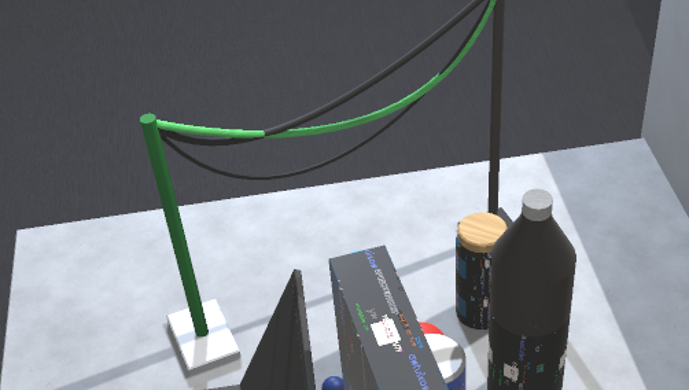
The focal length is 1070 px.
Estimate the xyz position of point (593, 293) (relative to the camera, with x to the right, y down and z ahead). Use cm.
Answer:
(32.2, 12.7, 135.9)

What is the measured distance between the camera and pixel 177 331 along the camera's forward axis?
134.5cm

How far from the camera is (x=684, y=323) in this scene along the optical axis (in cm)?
130.9

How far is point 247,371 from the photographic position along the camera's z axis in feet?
4.13

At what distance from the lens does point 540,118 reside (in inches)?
105.34

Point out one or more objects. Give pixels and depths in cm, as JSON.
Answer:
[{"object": "jar", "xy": [475, 267], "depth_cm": 124.8}, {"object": "bottle", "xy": [530, 313], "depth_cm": 108.9}]

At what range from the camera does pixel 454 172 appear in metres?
1.56

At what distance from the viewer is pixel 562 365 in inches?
46.22

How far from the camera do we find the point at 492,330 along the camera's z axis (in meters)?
1.15

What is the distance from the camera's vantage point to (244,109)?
2.79 meters
